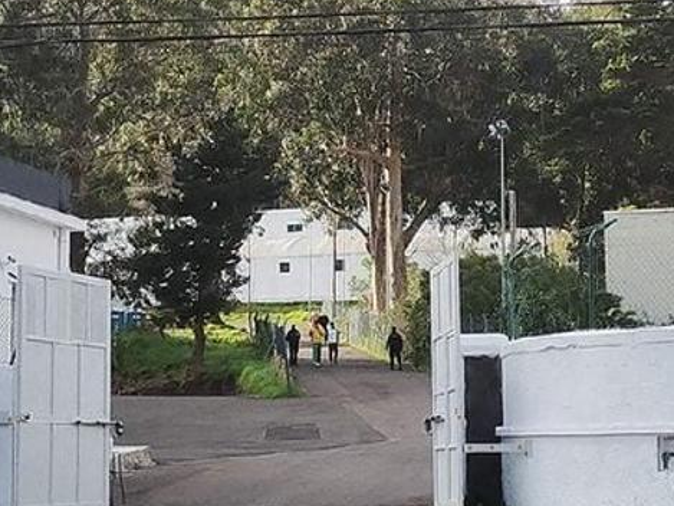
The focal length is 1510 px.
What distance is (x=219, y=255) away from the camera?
40715 mm

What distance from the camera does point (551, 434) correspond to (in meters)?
14.7

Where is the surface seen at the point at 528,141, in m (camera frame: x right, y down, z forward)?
(6.64, -3.87, 52.75)

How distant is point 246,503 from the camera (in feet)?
59.8

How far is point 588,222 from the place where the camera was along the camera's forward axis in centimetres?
5389

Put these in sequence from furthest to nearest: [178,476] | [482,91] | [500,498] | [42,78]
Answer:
[482,91] > [42,78] > [178,476] > [500,498]

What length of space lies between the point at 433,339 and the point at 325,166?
126 feet

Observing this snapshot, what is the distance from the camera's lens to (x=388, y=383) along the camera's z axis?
38.3m

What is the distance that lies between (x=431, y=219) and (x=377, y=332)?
11.6 meters

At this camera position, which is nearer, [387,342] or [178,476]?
[178,476]

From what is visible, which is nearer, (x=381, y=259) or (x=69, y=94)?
(x=69, y=94)

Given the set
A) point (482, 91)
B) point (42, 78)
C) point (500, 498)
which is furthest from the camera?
point (482, 91)

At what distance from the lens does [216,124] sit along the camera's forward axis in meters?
43.2

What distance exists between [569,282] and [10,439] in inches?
570

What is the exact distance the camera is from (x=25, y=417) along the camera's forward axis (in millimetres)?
16104

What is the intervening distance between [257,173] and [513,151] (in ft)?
45.8

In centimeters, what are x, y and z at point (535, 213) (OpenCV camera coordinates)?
(719, -143, 5503)

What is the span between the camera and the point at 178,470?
22344 mm

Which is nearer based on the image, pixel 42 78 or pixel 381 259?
pixel 42 78

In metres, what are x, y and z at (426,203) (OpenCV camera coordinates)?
(3.28, -1.83, 55.78)

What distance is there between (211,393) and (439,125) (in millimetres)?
17110

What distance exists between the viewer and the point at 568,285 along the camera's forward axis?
27.9 m

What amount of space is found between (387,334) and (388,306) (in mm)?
4526
